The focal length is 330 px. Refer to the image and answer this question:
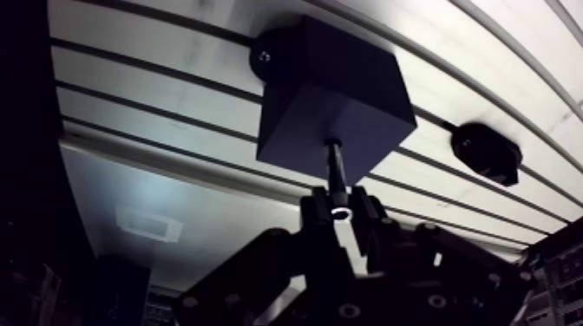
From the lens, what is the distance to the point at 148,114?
0.287 metres

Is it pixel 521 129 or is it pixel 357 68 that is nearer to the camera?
pixel 357 68

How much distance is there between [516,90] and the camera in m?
0.230

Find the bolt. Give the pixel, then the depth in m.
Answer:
(336, 166), 0.184 m

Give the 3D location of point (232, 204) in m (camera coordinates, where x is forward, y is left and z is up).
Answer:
(0.385, 0.054, -0.044)

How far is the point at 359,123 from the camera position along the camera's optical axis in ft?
0.604

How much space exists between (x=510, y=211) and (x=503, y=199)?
4.7 centimetres

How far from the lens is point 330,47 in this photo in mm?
189

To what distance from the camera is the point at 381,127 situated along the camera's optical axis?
185 mm

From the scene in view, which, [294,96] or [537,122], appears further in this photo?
[537,122]

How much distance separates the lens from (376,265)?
13.0 centimetres

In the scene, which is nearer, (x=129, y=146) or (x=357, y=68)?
(x=357, y=68)

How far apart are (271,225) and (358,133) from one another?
10.58 inches

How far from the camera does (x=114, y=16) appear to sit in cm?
20.2

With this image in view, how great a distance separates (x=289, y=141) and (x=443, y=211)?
30.7 cm

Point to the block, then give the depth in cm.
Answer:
(334, 94), 16.8 cm

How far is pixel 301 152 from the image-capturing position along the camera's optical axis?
207 millimetres

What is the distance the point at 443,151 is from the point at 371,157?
5.70 inches

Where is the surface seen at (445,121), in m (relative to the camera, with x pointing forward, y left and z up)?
(0.281, -0.155, 0.042)
